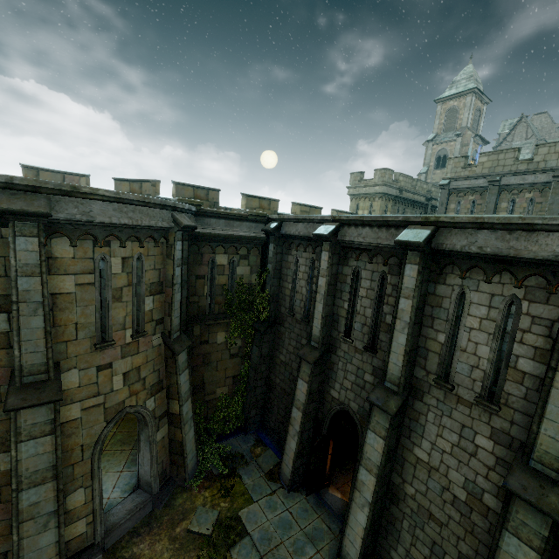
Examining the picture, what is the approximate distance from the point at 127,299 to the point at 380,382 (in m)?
7.81

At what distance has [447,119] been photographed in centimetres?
4212

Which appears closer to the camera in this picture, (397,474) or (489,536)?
(489,536)

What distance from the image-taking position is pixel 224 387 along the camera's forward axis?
512 inches

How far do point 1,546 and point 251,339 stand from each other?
943cm

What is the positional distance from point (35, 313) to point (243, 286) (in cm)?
739

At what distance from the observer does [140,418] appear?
9328 millimetres

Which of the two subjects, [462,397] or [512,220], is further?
[462,397]

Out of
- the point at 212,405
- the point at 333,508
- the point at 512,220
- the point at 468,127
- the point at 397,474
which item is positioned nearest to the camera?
the point at 512,220

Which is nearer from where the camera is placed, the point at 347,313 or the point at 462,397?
the point at 462,397

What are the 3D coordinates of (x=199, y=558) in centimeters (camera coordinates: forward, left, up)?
(841, 241, -840)

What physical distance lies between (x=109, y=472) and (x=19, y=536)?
4.51 m

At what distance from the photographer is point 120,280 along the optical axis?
313 inches

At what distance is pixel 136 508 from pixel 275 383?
6.52m

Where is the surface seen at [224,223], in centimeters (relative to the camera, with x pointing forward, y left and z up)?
(1176, 230, 237)

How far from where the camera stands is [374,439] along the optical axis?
793cm

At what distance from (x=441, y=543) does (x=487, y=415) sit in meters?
3.68

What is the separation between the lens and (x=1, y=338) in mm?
6512

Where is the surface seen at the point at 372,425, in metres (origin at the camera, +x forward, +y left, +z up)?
(8.00, -2.66, -4.19)

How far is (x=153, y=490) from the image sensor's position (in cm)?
978

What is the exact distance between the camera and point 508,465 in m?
6.09

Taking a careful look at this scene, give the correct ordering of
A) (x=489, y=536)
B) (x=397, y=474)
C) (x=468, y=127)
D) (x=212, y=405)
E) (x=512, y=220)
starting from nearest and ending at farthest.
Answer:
(x=512, y=220)
(x=489, y=536)
(x=397, y=474)
(x=212, y=405)
(x=468, y=127)

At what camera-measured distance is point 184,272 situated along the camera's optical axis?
35.6 ft
